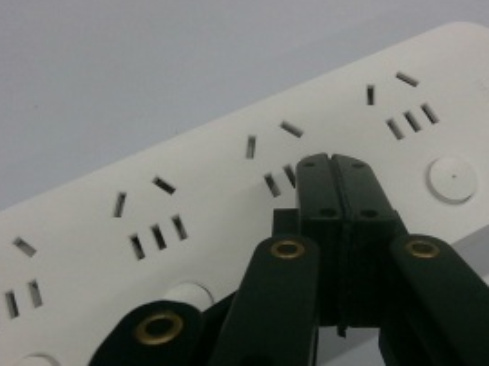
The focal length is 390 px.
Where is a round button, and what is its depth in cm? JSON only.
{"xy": [453, 182], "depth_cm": 11.3}
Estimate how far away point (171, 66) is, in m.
0.169
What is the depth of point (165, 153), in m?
0.119
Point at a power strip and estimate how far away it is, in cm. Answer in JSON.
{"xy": [439, 111], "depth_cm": 12.3}
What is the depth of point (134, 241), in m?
0.111
